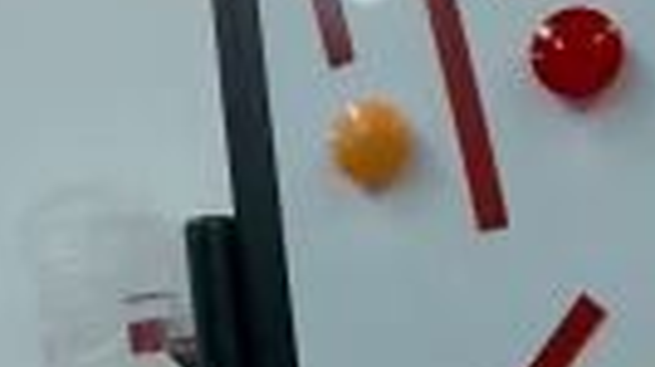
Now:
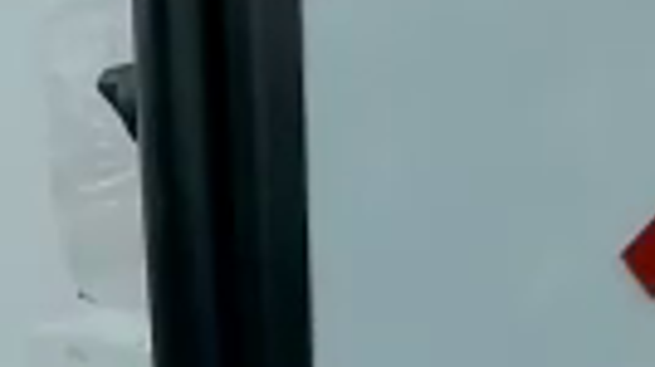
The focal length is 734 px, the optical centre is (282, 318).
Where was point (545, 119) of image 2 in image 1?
out of view
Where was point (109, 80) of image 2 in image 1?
[175, 349]
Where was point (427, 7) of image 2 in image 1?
[362, 313]
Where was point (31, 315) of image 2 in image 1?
out of view
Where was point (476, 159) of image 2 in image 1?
out of view
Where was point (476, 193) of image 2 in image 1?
out of view
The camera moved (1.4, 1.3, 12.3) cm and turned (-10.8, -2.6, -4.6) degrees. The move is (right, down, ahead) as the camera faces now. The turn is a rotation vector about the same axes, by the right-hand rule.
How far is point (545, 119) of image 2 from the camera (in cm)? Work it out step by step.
Match in image 1: out of view, so can't triangulate
Depth by eye ~ 13.1 cm
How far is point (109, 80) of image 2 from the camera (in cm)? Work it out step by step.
Match in image 1: (175, 349)
Lens distortion: too large to triangulate
Depth by eye ~ 17.9 cm
